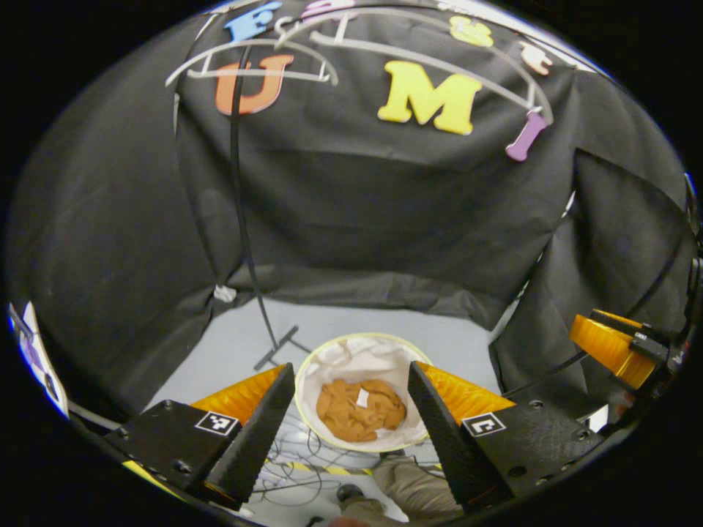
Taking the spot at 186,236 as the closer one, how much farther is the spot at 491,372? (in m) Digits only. 0.160
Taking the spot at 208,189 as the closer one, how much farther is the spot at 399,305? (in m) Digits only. 0.463
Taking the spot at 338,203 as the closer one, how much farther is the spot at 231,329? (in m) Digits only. 0.239
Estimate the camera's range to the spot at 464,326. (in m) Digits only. 1.222
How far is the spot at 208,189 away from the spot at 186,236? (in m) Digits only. 0.246
